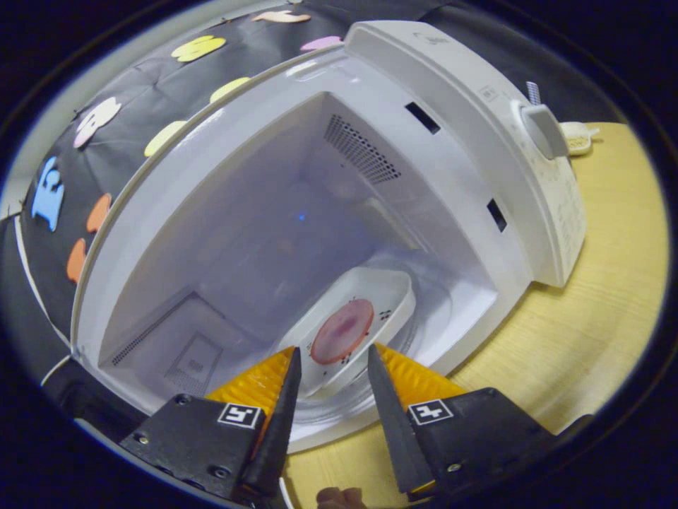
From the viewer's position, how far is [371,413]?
0.128m

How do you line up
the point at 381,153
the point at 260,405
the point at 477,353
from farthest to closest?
the point at 477,353 > the point at 381,153 > the point at 260,405

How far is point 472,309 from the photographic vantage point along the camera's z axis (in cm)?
13.9

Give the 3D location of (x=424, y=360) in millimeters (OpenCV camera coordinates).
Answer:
(62, 84, 135)

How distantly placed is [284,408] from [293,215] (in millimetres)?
286

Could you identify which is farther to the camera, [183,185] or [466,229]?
[466,229]

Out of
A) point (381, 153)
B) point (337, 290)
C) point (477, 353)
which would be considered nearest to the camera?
point (381, 153)

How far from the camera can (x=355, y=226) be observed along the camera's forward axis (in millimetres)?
342

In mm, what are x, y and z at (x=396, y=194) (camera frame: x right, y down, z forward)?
(40, -46, 146)

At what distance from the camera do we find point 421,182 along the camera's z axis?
0.108m

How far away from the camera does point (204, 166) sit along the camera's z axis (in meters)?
0.080

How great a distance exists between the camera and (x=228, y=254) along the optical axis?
300 millimetres

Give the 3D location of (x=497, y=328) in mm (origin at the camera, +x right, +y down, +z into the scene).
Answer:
(130, 66, 141)

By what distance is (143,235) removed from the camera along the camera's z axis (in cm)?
7.8

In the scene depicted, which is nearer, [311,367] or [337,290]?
[311,367]

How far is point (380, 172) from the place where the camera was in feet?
0.441

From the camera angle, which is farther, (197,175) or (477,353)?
(477,353)

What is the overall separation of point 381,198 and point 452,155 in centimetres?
7.7

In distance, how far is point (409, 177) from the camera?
0.373 ft

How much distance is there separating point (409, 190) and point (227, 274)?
28.4cm

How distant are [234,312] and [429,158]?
338 mm

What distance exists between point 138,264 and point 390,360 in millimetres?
150
